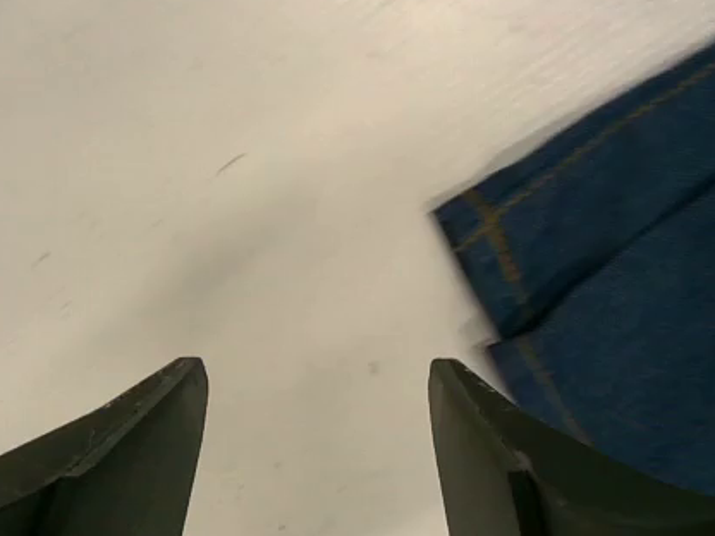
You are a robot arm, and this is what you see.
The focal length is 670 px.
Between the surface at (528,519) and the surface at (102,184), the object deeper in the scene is the surface at (102,184).
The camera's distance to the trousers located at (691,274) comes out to 22.3 cm.
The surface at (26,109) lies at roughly 22.1 cm from the camera.
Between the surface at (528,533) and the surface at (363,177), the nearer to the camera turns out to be the surface at (528,533).
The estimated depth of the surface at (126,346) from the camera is 24.3 cm.
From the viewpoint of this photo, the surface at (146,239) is 23.2 cm away.
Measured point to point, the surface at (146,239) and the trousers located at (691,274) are 18.4 cm apart.
